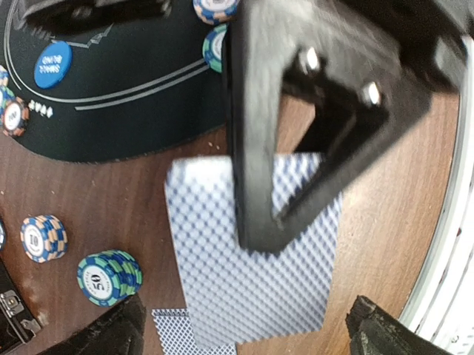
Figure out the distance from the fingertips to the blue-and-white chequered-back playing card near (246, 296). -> 0.3 in
